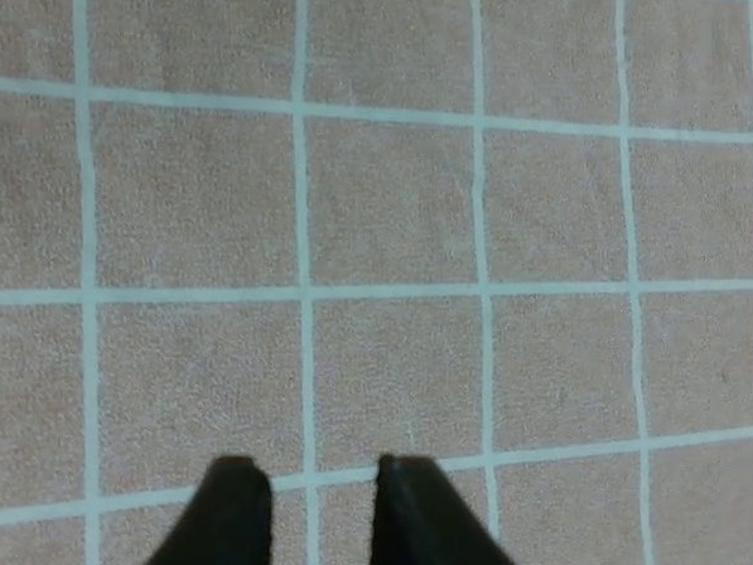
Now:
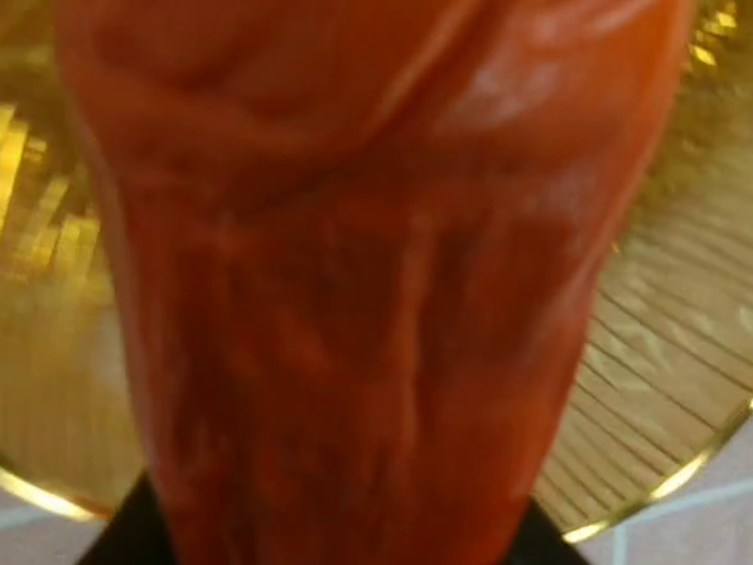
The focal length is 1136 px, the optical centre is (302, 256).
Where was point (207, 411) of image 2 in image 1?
moved
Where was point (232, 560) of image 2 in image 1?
moved
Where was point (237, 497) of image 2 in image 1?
moved
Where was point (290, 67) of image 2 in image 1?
out of view
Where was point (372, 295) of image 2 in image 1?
out of view
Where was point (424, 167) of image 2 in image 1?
out of view
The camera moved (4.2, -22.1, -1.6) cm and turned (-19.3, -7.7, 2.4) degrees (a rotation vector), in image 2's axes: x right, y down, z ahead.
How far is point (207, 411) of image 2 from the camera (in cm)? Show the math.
In image 1: it moved, so can't triangulate
Depth ≈ 9.1 cm
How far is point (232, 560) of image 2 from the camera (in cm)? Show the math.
In image 1: it moved, so can't triangulate
Depth ≈ 9.5 cm
